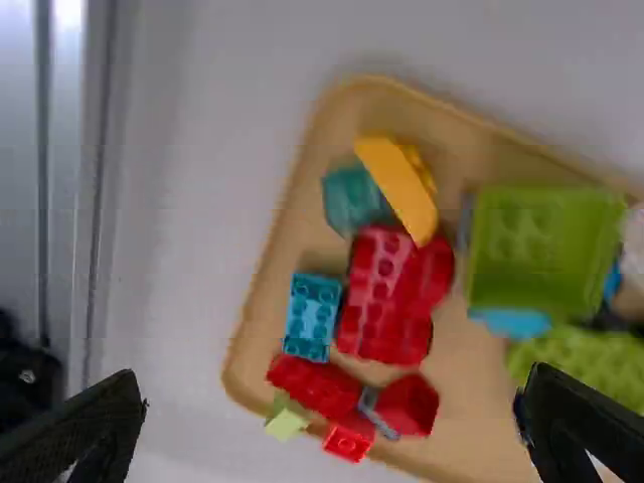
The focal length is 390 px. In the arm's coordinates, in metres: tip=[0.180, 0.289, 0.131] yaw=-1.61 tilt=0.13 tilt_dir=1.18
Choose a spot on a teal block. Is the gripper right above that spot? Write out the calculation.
Teal block: pixel (355, 199)
Going straight down, the gripper lands at: (361, 207)
Gap right in the picture ~ -0.003 m
Gap up in the picture ~ 0.005 m
Picture right, in the arm's axes = (cos(yaw), sin(yaw)) = (cos(-1.61), sin(-1.61)) = (-0.039, -0.999)
Picture up, in the arm's axes = (-sin(yaw), cos(yaw)) = (0.999, -0.039)
Move = gap right * picture right + gap up * picture up = -0.003 * (-0.039, -0.999) + 0.005 * (0.999, -0.039) = (0.005, 0.003) m
Goal = tip + move = (0.180, 0.289) + (0.005, 0.003) = (0.185, 0.292) m
Length of the move = sqrt(0.005**2 + 0.003**2) = 0.006 m
Lined up (within 0.02 m)? 0.006 < 0.02, so yes
